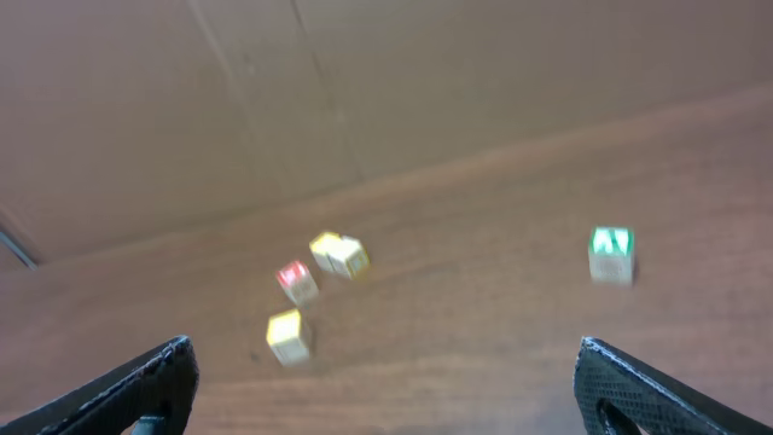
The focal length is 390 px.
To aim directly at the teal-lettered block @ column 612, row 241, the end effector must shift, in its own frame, down.
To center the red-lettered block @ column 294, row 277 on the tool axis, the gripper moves 9.9cm to the left and 16.7cm down.
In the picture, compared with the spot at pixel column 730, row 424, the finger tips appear higher.
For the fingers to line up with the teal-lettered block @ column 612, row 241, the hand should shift 18.8cm to the right.
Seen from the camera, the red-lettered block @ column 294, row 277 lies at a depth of 42.7cm.
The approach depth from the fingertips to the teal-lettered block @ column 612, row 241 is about 21.3cm.
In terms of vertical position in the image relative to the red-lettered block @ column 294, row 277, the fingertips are further down.
